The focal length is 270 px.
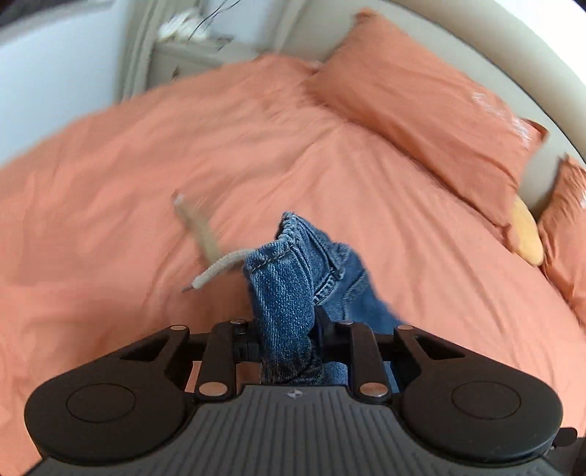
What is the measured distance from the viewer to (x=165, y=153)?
33.4 centimetres

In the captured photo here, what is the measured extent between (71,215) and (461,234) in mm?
639

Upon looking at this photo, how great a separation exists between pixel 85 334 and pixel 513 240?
0.83 meters

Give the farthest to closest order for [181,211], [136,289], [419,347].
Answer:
[181,211]
[136,289]
[419,347]

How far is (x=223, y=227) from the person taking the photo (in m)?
0.29

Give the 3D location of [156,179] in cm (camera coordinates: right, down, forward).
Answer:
(-17.1, -7.7, 30.2)

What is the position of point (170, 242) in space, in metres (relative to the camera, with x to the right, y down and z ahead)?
(-0.126, 0.002, 0.259)

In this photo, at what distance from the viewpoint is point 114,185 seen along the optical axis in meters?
0.27

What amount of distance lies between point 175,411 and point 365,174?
1.560 feet

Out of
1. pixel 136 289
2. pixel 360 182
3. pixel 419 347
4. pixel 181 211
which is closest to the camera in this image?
pixel 419 347

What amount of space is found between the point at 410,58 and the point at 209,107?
19.32 inches

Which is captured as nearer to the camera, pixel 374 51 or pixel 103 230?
pixel 103 230

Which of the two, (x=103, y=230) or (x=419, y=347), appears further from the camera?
(x=103, y=230)

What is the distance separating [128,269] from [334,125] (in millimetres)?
498

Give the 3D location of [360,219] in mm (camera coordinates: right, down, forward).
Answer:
(98, -31, 385)

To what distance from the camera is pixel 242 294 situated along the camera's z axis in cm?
25.2

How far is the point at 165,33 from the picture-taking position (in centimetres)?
69.0

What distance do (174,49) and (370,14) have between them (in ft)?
2.17

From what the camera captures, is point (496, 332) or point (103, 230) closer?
point (103, 230)

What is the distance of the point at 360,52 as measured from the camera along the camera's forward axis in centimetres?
54.1

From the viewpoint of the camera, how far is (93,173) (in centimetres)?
27.1

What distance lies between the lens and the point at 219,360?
0.234 ft

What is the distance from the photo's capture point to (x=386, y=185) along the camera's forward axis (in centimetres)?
46.9
